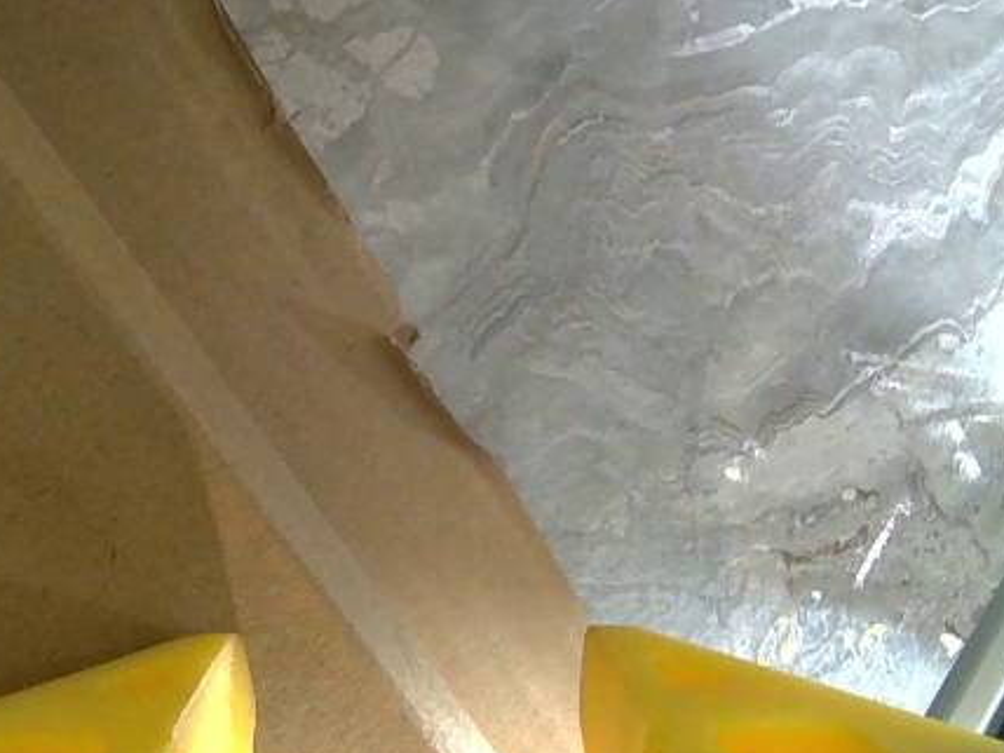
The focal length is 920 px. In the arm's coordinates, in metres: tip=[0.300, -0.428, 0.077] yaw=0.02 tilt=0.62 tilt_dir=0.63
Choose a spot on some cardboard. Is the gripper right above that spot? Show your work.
Cardboard: pixel (22, 385)
Where the gripper would land: (382, 663)
Gap right in the picture ≈ -0.034 m
Gap up in the picture ≈ 0.032 m
Picture right, in the arm's axes = (cos(yaw), sin(yaw)) = (cos(0.02), sin(0.02)) = (1.000, 0.020)
Picture up, in the arm's axes = (-sin(yaw), cos(yaw)) = (-0.020, 1.000)
Move = gap right · picture right + gap up · picture up = -0.034 · (1.000, 0.020) + 0.032 · (-0.020, 1.000) = (-0.035, 0.031) m
Goal = tip + move = (0.300, -0.428) + (-0.035, 0.031) = (0.265, -0.397) m
Distance to move = √((-0.035)² + 0.031²) = 0.047 m
Lined up (within 0.02 m)? 0.047 ≥ 0.02, so no
